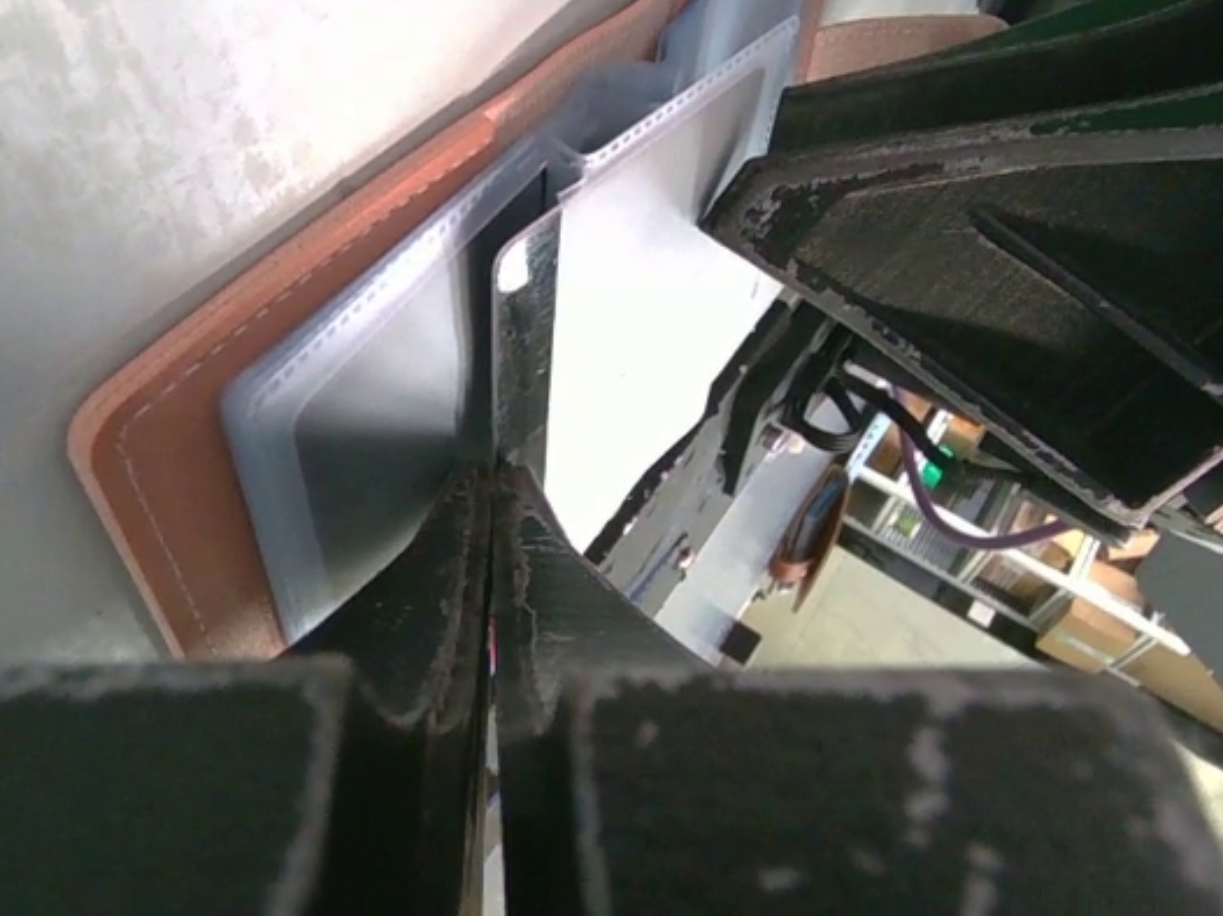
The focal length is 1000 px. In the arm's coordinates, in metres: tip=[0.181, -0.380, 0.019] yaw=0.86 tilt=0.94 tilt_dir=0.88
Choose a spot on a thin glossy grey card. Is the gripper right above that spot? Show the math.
Thin glossy grey card: pixel (524, 340)
Spot straight below the gripper: (443, 452)
Gap right in the image ≈ 0.012 m
Gap up in the image ≈ 0.020 m
Image right, in the arm's axes = (cos(yaw), sin(yaw)) = (cos(0.86), sin(0.86)) = (0.652, 0.758)
Image up, in the arm's axes = (-sin(yaw), cos(yaw)) = (-0.758, 0.652)
Move = gap right · image right + gap up · image up = 0.012 · (0.652, 0.758) + 0.020 · (-0.758, 0.652) = (-0.007, 0.022) m
Goal = tip + move = (0.181, -0.380) + (-0.007, 0.022) = (0.174, -0.358) m
Length of the move = √((-0.007)² + 0.022²) = 0.023 m
Lined up (within 0.02 m)? 0.023 ≥ 0.02, so no
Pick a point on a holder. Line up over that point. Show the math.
Holder: pixel (187, 477)
Spot straight below the gripper: (443, 452)
Gap right in the image ≈ -0.039 m
Gap up in the image ≈ 0.043 m (measured in the arm's xy plane; from this camera angle, the point appears below the landing spot)
Image right, in the arm's axes = (cos(yaw), sin(yaw)) = (cos(0.86), sin(0.86)) = (0.652, 0.758)
Image up, in the arm's axes = (-sin(yaw), cos(yaw)) = (-0.758, 0.652)
Move = gap right · image right + gap up · image up = -0.039 · (0.652, 0.758) + 0.043 · (-0.758, 0.652) = (-0.058, -0.002) m
Goal = tip + move = (0.181, -0.380) + (-0.058, -0.002) = (0.123, -0.382) m
Length of the move = √((-0.058)² + (-0.002)²) = 0.058 m
Lined up already (within 0.02 m)? 0.058 ≥ 0.02, so no
